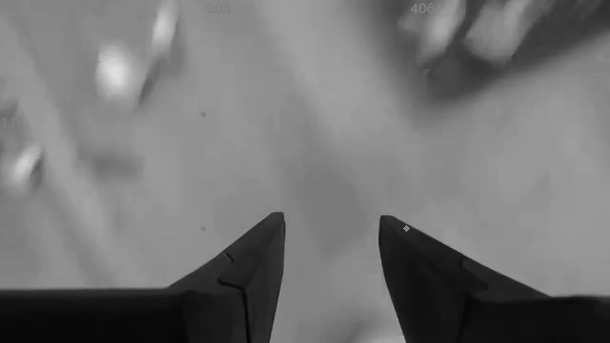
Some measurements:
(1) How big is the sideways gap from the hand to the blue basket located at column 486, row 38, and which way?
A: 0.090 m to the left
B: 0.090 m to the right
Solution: B: 0.090 m to the right
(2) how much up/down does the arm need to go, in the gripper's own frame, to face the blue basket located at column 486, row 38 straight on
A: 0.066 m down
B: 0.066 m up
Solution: B: 0.066 m up
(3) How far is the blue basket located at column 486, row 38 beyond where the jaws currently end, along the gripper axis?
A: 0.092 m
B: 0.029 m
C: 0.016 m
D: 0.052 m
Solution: A: 0.092 m
